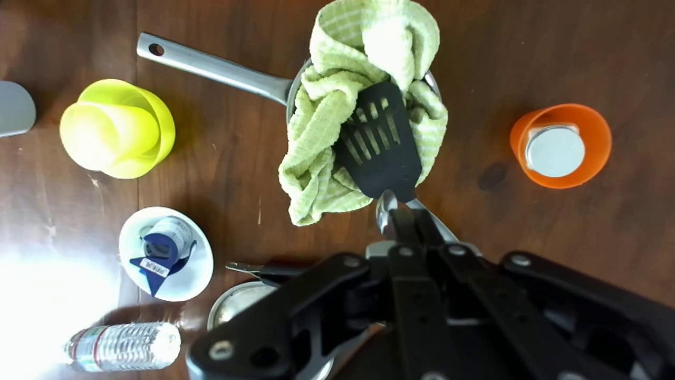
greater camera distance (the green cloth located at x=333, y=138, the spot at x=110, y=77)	The spot at x=110, y=77.
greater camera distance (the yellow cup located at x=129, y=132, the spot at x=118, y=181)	The spot at x=118, y=181.
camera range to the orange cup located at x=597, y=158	35.0cm.
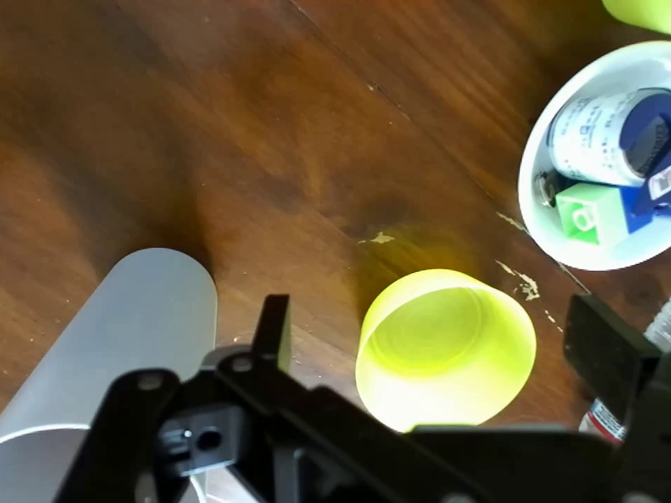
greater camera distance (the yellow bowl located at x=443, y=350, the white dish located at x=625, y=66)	The yellow bowl.
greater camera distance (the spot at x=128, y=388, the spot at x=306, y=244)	The spot at x=306, y=244.
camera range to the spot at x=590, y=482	8.2cm.
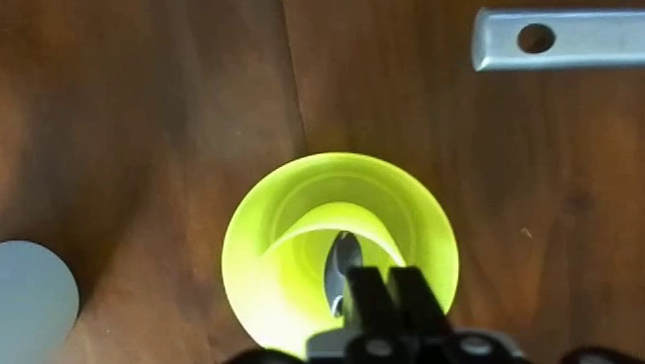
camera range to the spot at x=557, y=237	40.9cm.
